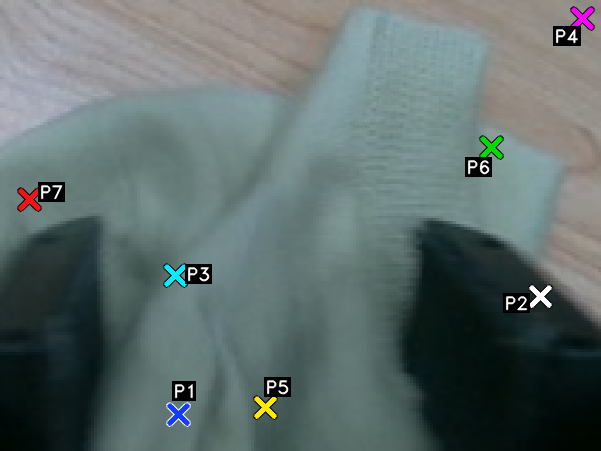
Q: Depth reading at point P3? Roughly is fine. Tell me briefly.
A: 4 inches or so.
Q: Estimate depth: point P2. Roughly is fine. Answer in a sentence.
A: It's 3 inches away.
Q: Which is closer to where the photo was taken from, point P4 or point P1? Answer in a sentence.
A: Pretty sure it's point P1.
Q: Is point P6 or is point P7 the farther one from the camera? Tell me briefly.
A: Farther: point P6
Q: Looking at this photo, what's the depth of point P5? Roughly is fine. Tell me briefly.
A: Around 4 inches.
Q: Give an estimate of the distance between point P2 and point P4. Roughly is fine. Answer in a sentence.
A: It's about 4 inches.
